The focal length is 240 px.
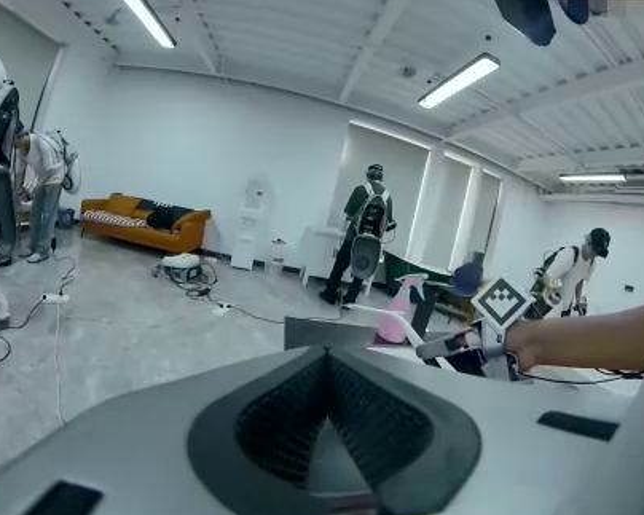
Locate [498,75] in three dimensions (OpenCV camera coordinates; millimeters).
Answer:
(1804, -1809, 1681)

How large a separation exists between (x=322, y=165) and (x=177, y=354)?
2976 millimetres

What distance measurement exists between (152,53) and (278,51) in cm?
207.2

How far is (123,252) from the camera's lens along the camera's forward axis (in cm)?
256.3

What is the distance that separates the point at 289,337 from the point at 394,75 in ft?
9.983

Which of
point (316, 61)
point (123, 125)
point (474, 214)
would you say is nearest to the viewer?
point (316, 61)

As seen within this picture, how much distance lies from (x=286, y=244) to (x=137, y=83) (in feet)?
11.426

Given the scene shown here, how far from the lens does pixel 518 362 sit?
29.9 centimetres

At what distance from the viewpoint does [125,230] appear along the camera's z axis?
258.0 cm

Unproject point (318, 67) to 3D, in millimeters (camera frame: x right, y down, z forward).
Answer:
(-70, -2409, 2512)

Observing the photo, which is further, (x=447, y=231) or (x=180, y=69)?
(x=447, y=231)

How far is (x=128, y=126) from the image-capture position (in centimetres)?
275.7

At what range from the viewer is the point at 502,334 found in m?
0.300

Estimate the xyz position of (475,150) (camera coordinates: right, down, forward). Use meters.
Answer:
(2.640, -1.778, 3.409)

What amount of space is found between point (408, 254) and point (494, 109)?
2.611 meters

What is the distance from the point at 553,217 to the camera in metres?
4.162

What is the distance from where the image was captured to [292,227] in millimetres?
3516

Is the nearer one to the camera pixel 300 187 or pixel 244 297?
pixel 244 297

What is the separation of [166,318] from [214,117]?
2.827m

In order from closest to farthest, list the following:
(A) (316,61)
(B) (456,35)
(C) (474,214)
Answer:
(B) (456,35), (A) (316,61), (C) (474,214)

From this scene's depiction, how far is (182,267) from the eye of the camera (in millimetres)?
2295

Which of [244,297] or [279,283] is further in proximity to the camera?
[279,283]

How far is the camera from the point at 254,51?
2325 millimetres
